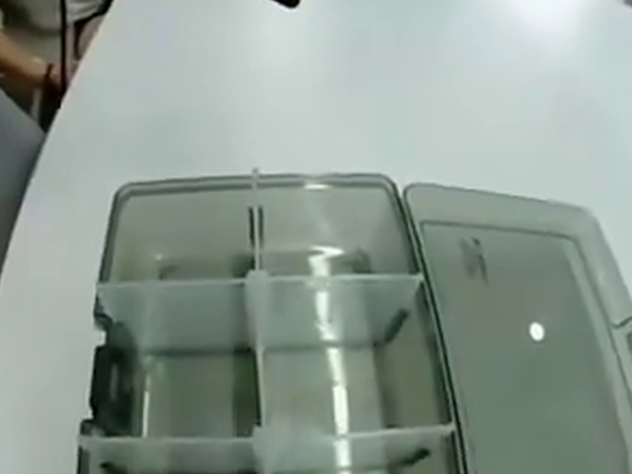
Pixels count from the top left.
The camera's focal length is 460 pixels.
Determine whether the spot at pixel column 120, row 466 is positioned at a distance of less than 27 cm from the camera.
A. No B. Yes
B

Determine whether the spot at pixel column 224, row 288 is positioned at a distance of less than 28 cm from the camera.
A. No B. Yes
B

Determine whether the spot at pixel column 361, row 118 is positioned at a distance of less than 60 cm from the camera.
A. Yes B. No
A

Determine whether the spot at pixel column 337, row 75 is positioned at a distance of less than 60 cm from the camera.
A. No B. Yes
B

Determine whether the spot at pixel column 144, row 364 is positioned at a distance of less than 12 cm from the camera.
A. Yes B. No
B

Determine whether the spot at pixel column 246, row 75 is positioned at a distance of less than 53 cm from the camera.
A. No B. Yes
B

